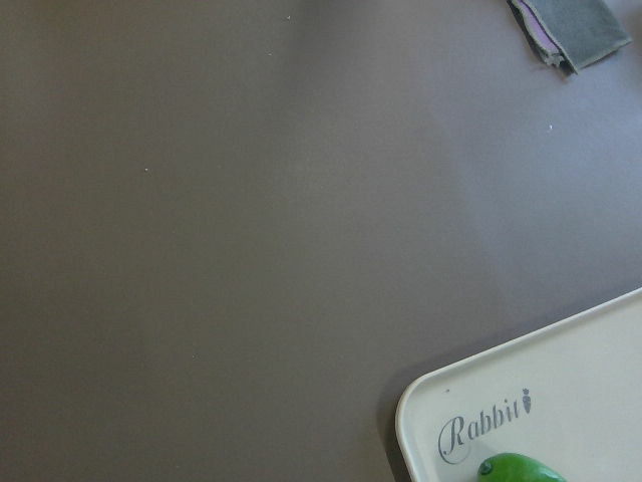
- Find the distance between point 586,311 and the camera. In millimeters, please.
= 376
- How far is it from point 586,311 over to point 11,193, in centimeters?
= 42.5
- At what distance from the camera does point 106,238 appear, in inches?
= 11.8
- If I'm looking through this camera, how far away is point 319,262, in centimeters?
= 33.6
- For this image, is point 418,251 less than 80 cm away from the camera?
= Yes
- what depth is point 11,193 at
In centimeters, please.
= 29.0
